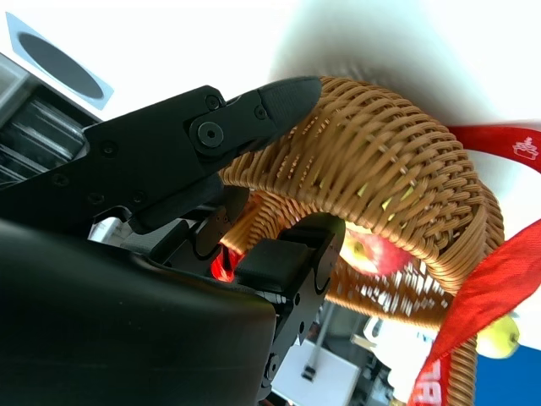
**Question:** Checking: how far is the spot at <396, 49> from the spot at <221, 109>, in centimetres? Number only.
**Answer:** 10.6

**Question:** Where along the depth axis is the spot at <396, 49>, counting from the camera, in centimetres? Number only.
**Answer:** 15.5

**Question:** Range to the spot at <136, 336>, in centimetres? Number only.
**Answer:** 5.8

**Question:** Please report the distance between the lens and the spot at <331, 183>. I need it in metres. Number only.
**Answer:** 0.130

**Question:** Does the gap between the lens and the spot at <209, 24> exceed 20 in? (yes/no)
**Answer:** no

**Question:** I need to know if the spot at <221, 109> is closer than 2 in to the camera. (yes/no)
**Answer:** no

